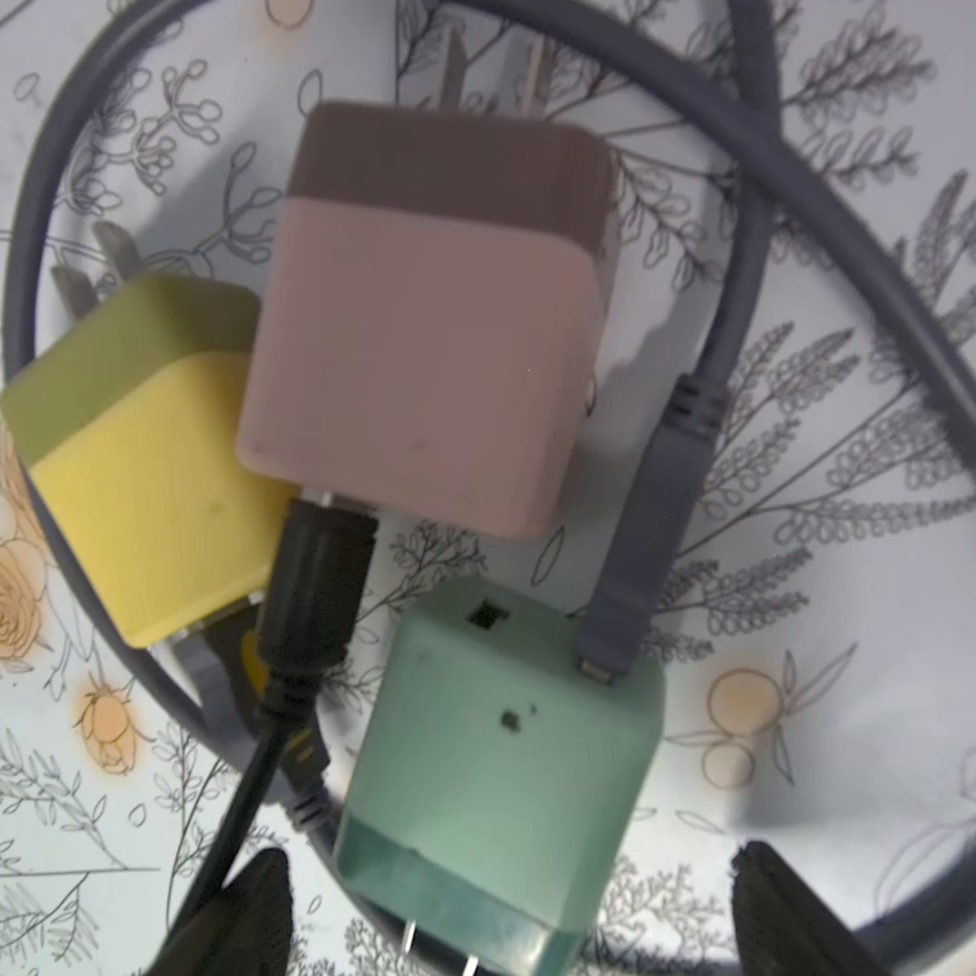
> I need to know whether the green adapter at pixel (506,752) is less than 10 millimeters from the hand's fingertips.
No
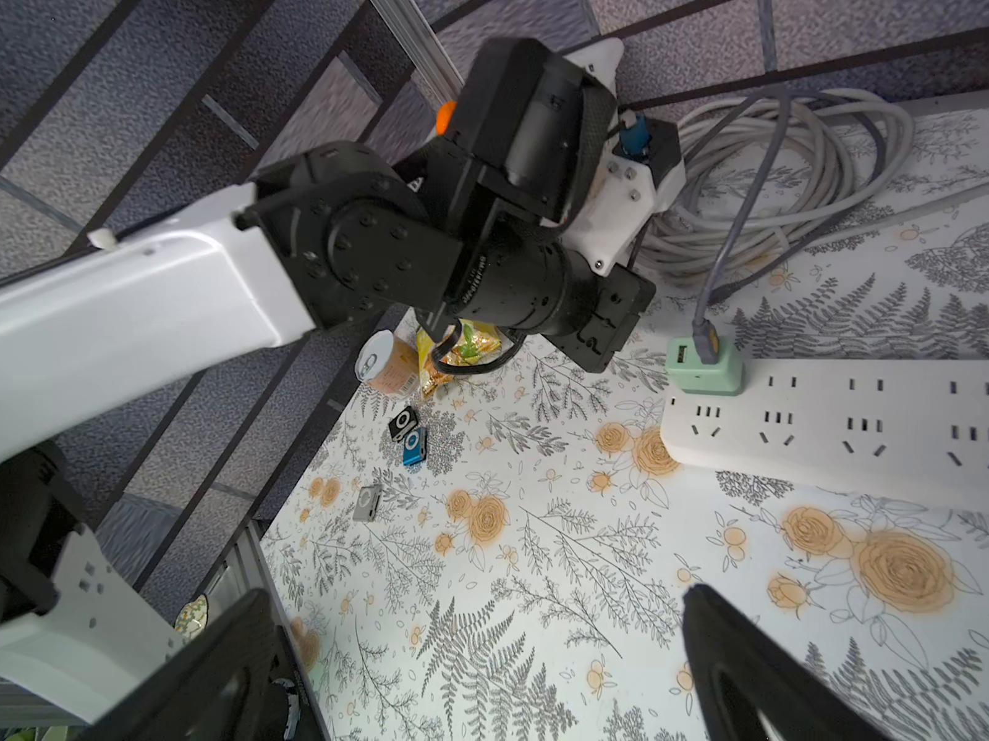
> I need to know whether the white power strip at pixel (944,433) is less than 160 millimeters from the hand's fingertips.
No
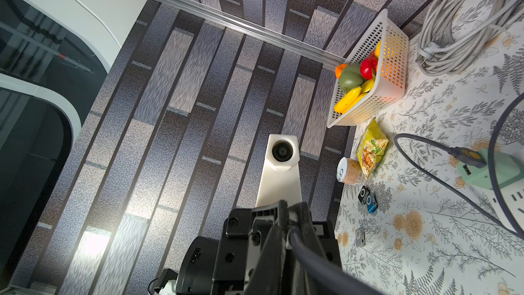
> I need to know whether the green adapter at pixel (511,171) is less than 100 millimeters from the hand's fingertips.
No
